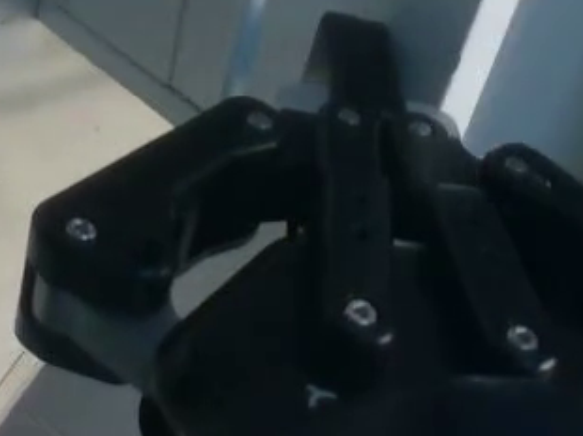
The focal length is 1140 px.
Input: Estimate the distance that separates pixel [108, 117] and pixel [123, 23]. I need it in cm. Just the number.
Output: 14.1
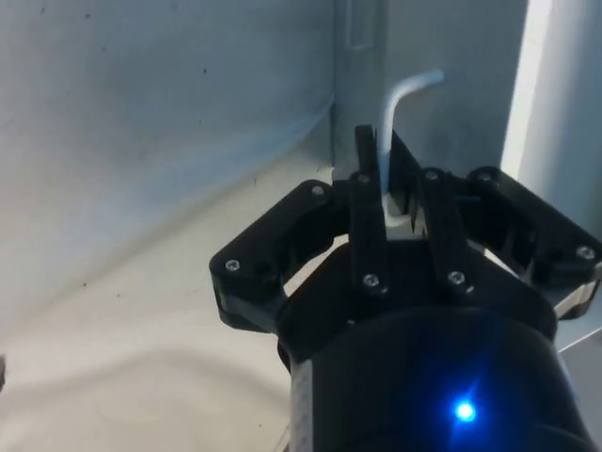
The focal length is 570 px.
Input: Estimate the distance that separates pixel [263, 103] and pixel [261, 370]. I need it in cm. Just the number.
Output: 33.6
